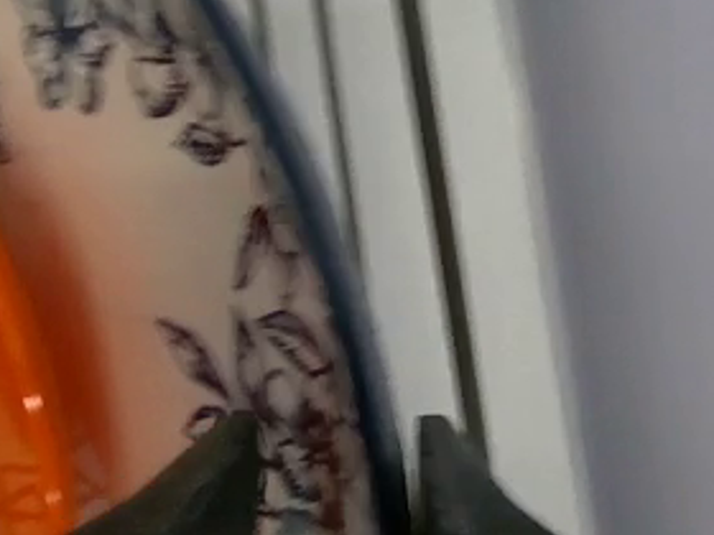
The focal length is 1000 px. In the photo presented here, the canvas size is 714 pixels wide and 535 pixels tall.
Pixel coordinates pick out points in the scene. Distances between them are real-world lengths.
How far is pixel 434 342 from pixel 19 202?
21.3 cm

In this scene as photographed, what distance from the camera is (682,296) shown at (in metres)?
0.40

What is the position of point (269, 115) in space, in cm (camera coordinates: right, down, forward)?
(-1.2, -2.0, 13.6)

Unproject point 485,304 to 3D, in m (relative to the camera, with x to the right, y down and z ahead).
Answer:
(0.050, 0.015, 0.387)

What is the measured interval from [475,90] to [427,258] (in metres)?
0.07

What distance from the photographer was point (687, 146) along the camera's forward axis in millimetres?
377

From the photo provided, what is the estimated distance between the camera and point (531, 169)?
395 millimetres

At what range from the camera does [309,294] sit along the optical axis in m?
0.13

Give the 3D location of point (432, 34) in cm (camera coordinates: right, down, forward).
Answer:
(2.8, -8.5, 36.9)

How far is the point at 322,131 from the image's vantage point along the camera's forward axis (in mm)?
352

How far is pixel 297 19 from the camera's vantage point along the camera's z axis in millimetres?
345

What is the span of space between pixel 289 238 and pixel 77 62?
0.06m

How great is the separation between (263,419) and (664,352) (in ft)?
0.99

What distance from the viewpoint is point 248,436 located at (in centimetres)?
13.1

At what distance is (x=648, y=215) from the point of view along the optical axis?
1.319 ft

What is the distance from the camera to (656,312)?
412mm
